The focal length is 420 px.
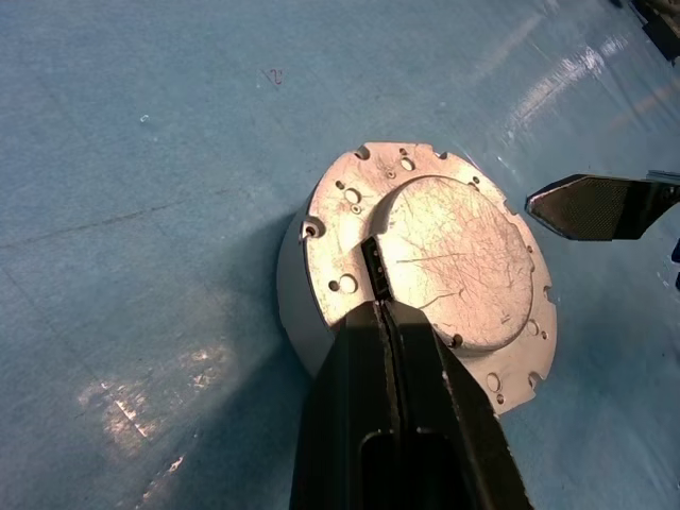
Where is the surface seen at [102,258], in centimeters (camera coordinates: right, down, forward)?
(-6.4, -0.1, 11.3)

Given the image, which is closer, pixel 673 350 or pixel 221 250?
pixel 221 250

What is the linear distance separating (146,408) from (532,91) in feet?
1.105

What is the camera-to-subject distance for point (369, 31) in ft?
0.740

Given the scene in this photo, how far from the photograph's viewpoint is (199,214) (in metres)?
0.132

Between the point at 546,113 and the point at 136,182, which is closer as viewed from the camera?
the point at 136,182

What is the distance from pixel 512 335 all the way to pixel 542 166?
0.666 feet

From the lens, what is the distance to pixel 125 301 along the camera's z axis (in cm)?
11.2

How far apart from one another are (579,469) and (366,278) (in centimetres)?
15.1

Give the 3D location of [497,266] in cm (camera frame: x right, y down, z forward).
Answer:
(4.7, 0.2, 12.4)

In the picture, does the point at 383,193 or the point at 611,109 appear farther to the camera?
the point at 611,109

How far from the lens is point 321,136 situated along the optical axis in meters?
0.175

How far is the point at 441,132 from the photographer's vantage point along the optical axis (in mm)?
227

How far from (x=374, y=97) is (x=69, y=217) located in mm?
148

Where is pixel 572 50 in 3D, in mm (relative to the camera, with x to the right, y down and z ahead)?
(231, -209, 406)

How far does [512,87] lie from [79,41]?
0.274 metres

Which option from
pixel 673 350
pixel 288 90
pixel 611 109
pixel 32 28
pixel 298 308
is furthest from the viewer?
pixel 611 109

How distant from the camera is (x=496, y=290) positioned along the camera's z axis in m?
0.120

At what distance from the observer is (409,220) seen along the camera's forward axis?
11.5 centimetres

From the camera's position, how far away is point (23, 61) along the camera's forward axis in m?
0.123

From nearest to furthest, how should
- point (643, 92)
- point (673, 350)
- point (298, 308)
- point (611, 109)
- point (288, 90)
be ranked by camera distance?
point (298, 308) → point (288, 90) → point (673, 350) → point (611, 109) → point (643, 92)

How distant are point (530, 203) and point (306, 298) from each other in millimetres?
109

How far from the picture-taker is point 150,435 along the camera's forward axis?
0.336 ft
